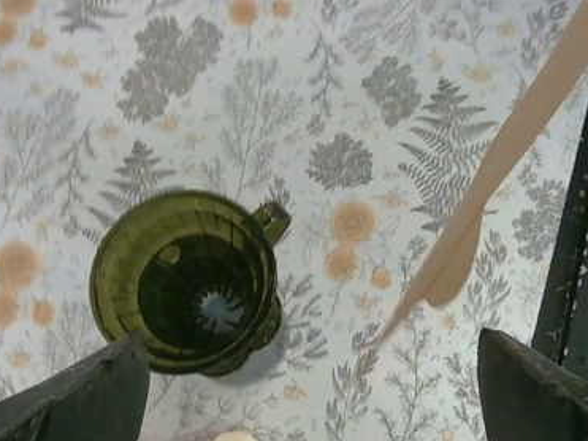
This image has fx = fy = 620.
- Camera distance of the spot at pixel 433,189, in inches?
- 22.5 inches
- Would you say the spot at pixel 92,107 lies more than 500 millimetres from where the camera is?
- yep
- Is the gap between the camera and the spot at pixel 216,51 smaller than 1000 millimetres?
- yep
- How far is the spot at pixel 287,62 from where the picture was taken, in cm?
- 62.7 centimetres
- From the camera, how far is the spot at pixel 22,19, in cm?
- 66.9 centimetres
